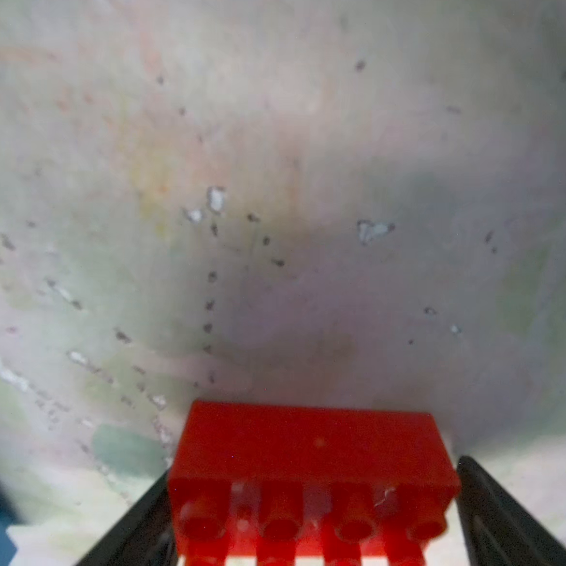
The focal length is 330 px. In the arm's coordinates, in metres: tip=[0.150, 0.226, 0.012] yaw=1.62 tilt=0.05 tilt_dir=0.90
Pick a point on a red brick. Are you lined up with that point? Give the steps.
Red brick: at (313, 439)
Spot straight below the gripper: (316, 472)
Error right in the picture: about -0.001 m
Error up in the picture: about 0.023 m
Picture right, in the arm's axes = (cos(yaw), sin(yaw)) = (cos(1.62), sin(1.62)) = (-0.049, 0.999)
Picture up, in the arm's axes = (-sin(yaw), cos(yaw)) = (-0.999, -0.049)
Move = error right * picture right + error up * picture up = -0.001 * (-0.049, 0.999) + 0.023 * (-0.999, -0.049) = (-0.023, -0.002) m
Goal = tip + move = (0.150, 0.226) + (-0.023, -0.002) = (0.127, 0.224) m
Length of the move = sqrt((-0.023)^2 + (-0.002)^2) = 0.023 m
Lined up (within 0.02 m)? 0.023 >= 0.02, so no
